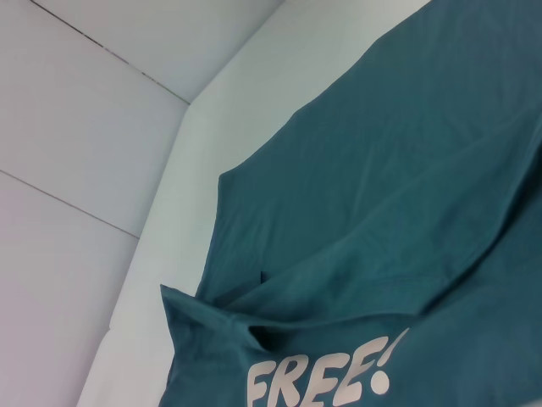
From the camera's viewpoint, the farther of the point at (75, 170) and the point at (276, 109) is the point at (75, 170).
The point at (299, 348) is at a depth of 41.1 centimetres.
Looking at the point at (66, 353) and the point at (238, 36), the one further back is the point at (238, 36).
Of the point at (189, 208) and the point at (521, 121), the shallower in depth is the point at (521, 121).
